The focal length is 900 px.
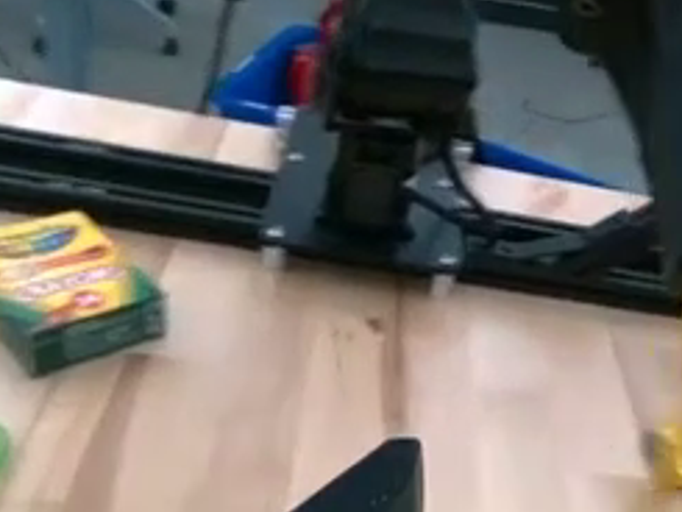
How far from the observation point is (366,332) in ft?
1.730

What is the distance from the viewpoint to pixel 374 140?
546 millimetres

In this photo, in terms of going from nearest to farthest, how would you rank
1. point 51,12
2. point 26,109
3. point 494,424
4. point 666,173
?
point 666,173
point 494,424
point 26,109
point 51,12

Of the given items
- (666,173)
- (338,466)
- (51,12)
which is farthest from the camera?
(51,12)

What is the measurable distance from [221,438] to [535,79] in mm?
3222

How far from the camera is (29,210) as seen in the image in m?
0.587

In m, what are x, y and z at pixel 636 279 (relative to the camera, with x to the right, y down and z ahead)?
(0.199, 0.015, 0.588)

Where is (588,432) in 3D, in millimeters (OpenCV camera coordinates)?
(136, 96, 474)

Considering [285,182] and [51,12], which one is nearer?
[285,182]

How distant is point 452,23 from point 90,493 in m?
0.300

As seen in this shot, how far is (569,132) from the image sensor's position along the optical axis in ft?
10.055

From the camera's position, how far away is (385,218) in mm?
572

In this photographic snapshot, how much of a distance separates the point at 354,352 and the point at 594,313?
173mm

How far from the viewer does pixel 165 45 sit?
121.40 inches

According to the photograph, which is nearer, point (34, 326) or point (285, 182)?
point (34, 326)

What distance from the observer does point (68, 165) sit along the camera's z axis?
2.031 ft

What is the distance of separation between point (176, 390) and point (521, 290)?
0.785 ft

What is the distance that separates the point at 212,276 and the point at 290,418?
130 millimetres

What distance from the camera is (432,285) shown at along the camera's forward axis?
57.9 centimetres

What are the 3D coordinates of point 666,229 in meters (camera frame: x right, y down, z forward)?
(0.051, -0.004, 0.136)

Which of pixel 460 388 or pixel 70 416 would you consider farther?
pixel 460 388

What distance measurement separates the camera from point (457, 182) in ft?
2.043

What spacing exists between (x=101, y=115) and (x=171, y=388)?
0.309 meters
